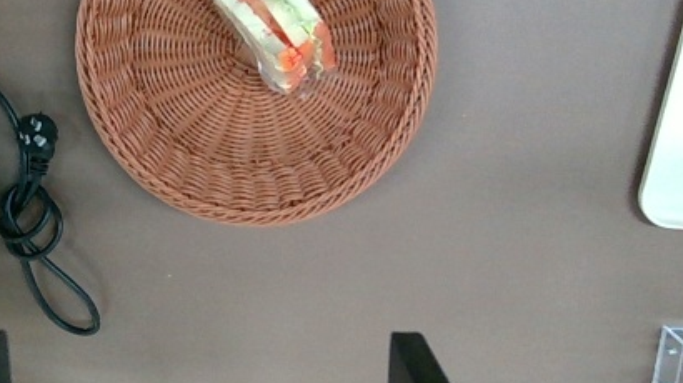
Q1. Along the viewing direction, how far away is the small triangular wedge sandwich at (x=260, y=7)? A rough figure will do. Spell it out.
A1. Forty-seven centimetres.

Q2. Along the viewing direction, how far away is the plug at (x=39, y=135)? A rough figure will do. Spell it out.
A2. Fifty-seven centimetres.

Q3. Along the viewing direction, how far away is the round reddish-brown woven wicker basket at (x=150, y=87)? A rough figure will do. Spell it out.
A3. Fifty-seven centimetres.

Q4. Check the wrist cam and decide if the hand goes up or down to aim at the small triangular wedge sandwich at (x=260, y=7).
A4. Up.

